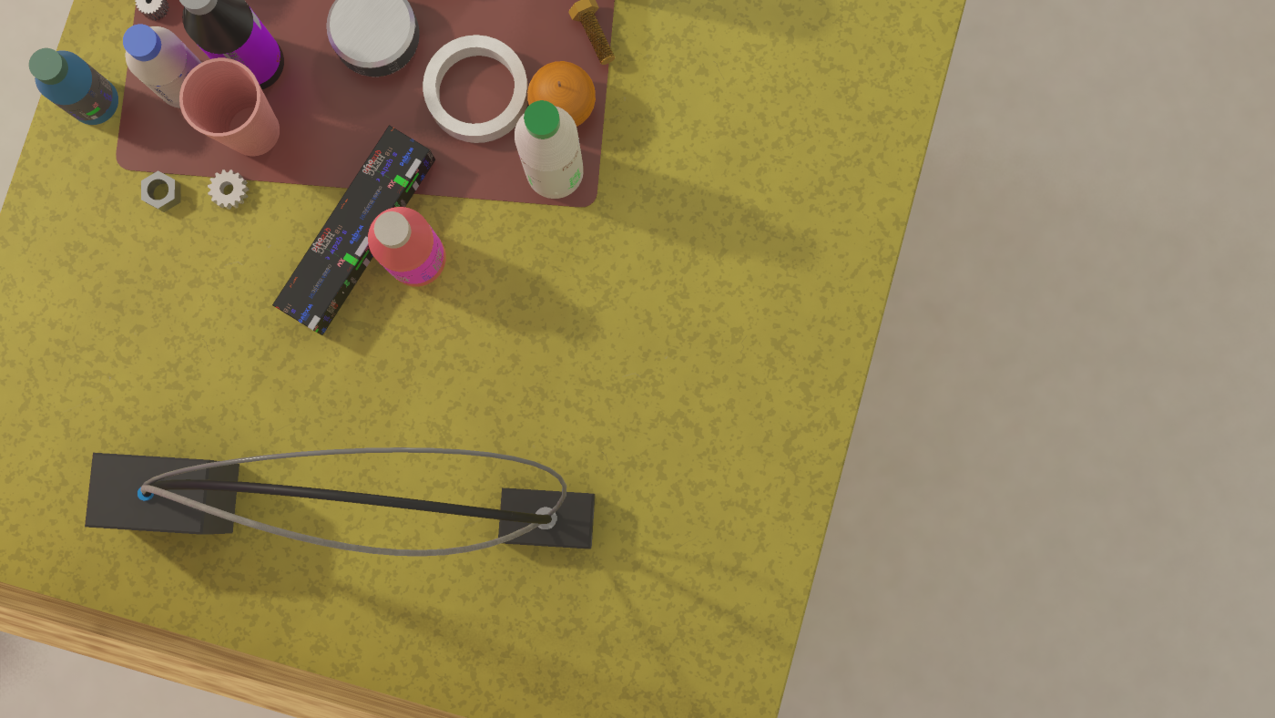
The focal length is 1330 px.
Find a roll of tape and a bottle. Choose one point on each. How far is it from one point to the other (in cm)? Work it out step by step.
Roll of tape: at (462, 52), depth ~ 129.2 cm
Bottle: at (74, 86), depth ~ 122.3 cm
Offset across the image ~ 35.0 cm
Depth offset = 129.2 - 122.3 = 6.9 cm
Total distance = sqrt(offset across the image**2 + depth offset**2) = sqrt(35.0**2 + 6.9**2) = 35.7 cm
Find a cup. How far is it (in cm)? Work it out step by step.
Pixel: (228, 106)
Edges: (185, 79), (279, 128)
Size in the image = sqrt((279 - 185)**2 + (128 - 79)**2) = 106 px
Real size ~ 9.5 cm
Depth = focal length * real size / size in the image = 1330 * 9.5 / 106 = 119.2 cm
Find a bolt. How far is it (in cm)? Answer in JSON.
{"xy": [592, 28], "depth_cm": 129.1}
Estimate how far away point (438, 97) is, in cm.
129.6
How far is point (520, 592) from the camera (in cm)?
124.9
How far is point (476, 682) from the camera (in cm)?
123.9
